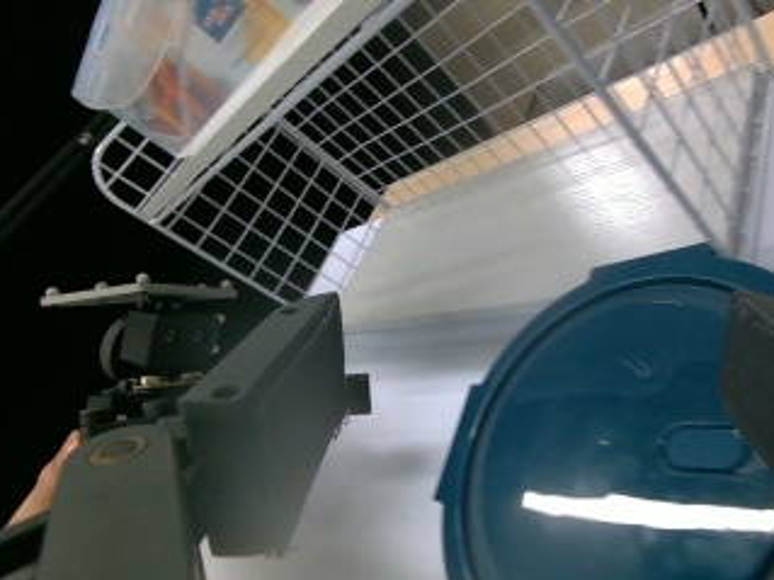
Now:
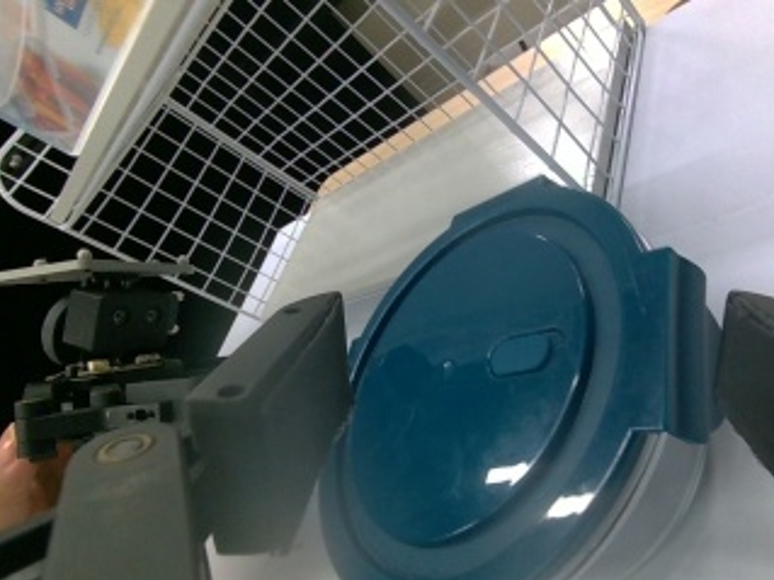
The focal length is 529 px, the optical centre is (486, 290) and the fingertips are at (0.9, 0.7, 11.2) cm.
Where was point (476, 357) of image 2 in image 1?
[644, 441]
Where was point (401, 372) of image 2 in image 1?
[542, 437]
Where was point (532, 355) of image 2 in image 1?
[721, 453]
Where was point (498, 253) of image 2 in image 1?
[658, 323]
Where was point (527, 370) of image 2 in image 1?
[717, 469]
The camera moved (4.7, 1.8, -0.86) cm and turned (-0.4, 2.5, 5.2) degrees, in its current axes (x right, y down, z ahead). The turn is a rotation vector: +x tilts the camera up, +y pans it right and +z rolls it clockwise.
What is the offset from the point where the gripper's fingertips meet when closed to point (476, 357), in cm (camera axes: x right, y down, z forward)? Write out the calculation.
Match in image 1: (644, 441)
Lens distortion: small
Without the rotation = (644, 441) rotated by (0.4, -2.5, -5.2) degrees = (632, 421)
Shift in x = 632 - 476 = 156 px
Pixels from centre = 632 - 486 = 146 px
Depth = (focal length × move right - pixels from centre × move ahead) / shift = (529 × 4.7 - 146 × (-0.86)) / 156 = (2486.3 - (-125.56)) / 156 = 2611.86 / 156 = 16.7 cm
Right of the camera = (x - centre x) × depth / focal length = (476 - 486) × 16.7 / 529 = -0.3 cm
Down from the camera = (y - centre y) × depth / focal length = (357 - 290) × 16.7 / 529 = 2.1 cm
From the fingertips = (right, down, depth) - fingertips = (-0.3, 2.1, 16.7) - (0.9, 0.7, 11.2) = (-1.2, 1.4, 5.5) cm
Is that point where the fingertips would close? no
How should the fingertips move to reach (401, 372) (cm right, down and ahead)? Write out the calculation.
Match in image 1: (542, 437)
Lens distortion: small
Without the rotation = (542, 437) rotated by (0.4, -2.5, -5.2) degrees = (532, 428)
Shift in x = 532 - 401 = 131 px
Pixels from centre = 532 - 486 = 46 px
Depth = (focal length × move right - pixels from centre × move ahead) / shift = (529 × 4.7 - 46 × (-0.86)) / 131 = (2486.3 - (-39.56)) / 131 = 2525.86 / 131 = 19.3 cm
Right of the camera = (x - centre x) × depth / focal length = (401 - 486) × 19.3 / 529 = -3.1 cm
Down from the camera = (y - centre y) × depth / focal length = (372 - 290) × 19.3 / 529 = 3.0 cm
From the fingertips = (right, down, depth) - fingertips = (-3.1, 3.0, 19.3) - (0.9, 0.7, 11.2) = (-4.0, 2.3, 8.1) cm
Is that point where the fingertips would close? no
